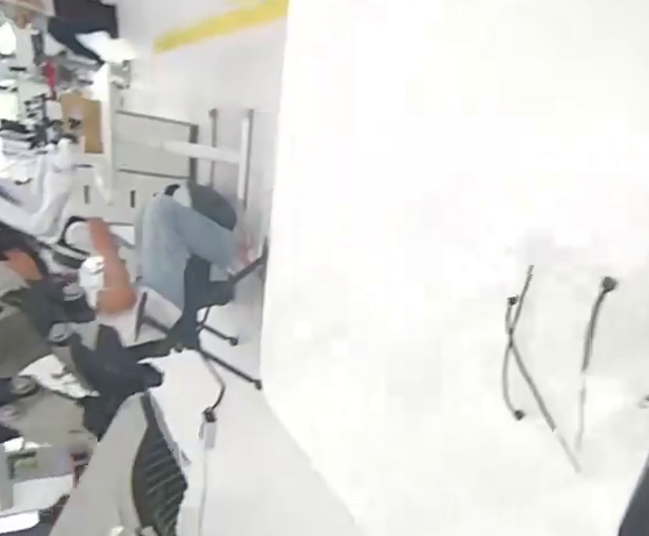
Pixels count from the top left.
Looking through the camera, pixel column 228, row 419 is about 3.3 meters away.
Looking through the camera, pixel column 212, row 479 is about 3.6 meters away.
Looking through the camera, pixel column 487, row 380 is about 0.3 meters away.
Looking through the camera, pixel column 575, row 362 is about 0.2 meters away.
Looking through the camera, pixel column 565, row 328 is about 0.2 meters away.
Looking through the camera, pixel column 179, row 288 is about 2.6 meters away.
Measured in 3D, the distance from pixel column 487, row 380 to pixel column 179, row 288 is 2.4 meters.
The distance of pixel column 212, row 479 from pixel column 228, row 419 is about 0.6 meters.
